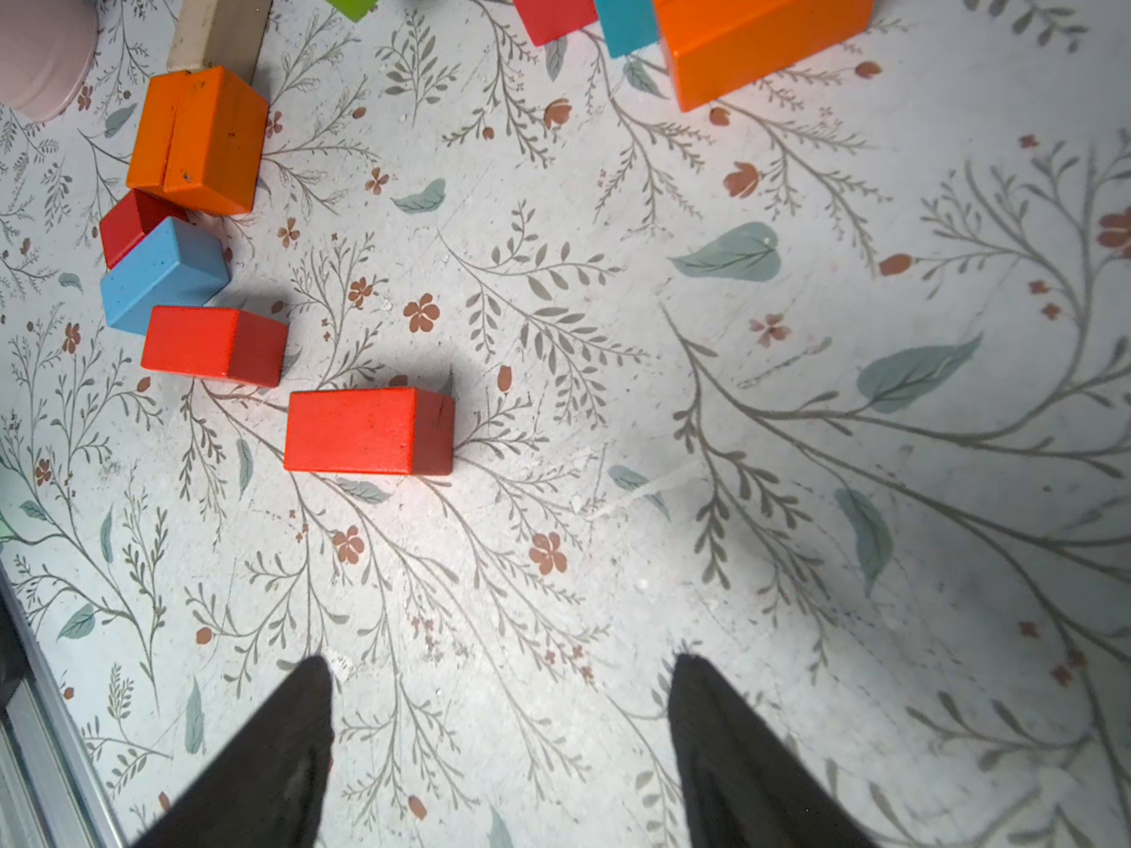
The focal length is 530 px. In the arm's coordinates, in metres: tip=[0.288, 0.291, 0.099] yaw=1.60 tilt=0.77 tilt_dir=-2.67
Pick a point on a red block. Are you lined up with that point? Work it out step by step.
Red block: pixel (350, 431)
Going straight down, the gripper lands at: (612, 610)
Error right in the image ≈ -0.088 m
Error up in the image ≈ 0.057 m
Image right, in the arm's axes = (cos(yaw), sin(yaw)) = (cos(1.60), sin(1.60)) = (-0.029, 1.000)
Image up, in the arm's axes = (-sin(yaw), cos(yaw)) = (-1.000, -0.029)
Move = error right * image right + error up * image up = -0.088 * (-0.029, 1.000) + 0.057 * (-1.000, -0.029) = (-0.054, -0.090) m
New position = tip + move = (0.288, 0.291) + (-0.054, -0.090) = (0.234, 0.201) m
Length of the move = sqrt((-0.054)^2 + (-0.090)^2) = 0.105 m
Lined up (within 0.02 m)? 0.105 >= 0.02, so no
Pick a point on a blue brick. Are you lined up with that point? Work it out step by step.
Blue brick: pixel (172, 271)
Going straight down, the gripper lands at: (612, 610)
Error right in the image ≈ -0.199 m
Error up in the image ≈ 0.133 m
Image right, in the arm's axes = (cos(yaw), sin(yaw)) = (cos(1.60), sin(1.60)) = (-0.029, 1.000)
Image up, in the arm's axes = (-sin(yaw), cos(yaw)) = (-1.000, -0.029)
Move = error right * image right + error up * image up = -0.199 * (-0.029, 1.000) + 0.133 * (-1.000, -0.029) = (-0.127, -0.203) m
New position = tip + move = (0.288, 0.291) + (-0.127, -0.203) = (0.161, 0.088) m
Length of the move = sqrt((-0.127)^2 + (-0.203)^2) = 0.239 m
Lined up (within 0.02 m)? 0.239 >= 0.02, so no
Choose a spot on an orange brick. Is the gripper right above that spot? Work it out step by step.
Orange brick: pixel (224, 111)
Going straight down, the gripper lands at: (612, 610)
Error right in the image ≈ -0.177 m
Error up in the image ≈ 0.208 m
Image right, in the arm's axes = (cos(yaw), sin(yaw)) = (cos(1.60), sin(1.60)) = (-0.029, 1.000)
Image up, in the arm's axes = (-sin(yaw), cos(yaw)) = (-1.000, -0.029)
Move = error right * image right + error up * image up = -0.177 * (-0.029, 1.000) + 0.208 * (-1.000, -0.029) = (-0.203, -0.183) m
New position = tip + move = (0.288, 0.291) + (-0.203, -0.183) = (0.085, 0.108) m
Length of the move = sqrt((-0.203)^2 + (-0.183)^2) = 0.273 m
Lined up (within 0.02 m)? 0.273 >= 0.02, so no
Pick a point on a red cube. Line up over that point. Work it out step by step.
Red cube: pixel (140, 212)
Going straight down, the gripper lands at: (612, 610)
Error right in the image ≈ -0.226 m
Error up in the image ≈ 0.167 m
Image right, in the arm's axes = (cos(yaw), sin(yaw)) = (cos(1.60), sin(1.60)) = (-0.029, 1.000)
Image up, in the arm's axes = (-sin(yaw), cos(yaw)) = (-1.000, -0.029)
Move = error right * image right + error up * image up = -0.226 * (-0.029, 1.000) + 0.167 * (-1.000, -0.029) = (-0.160, -0.231) m
New position = tip + move = (0.288, 0.291) + (-0.160, -0.231) = (0.128, 0.060) m
Length of the move = sqrt((-0.160)^2 + (-0.231)^2) = 0.281 m
Lined up before moving (within 0.02 m)? 0.281 >= 0.02, so no
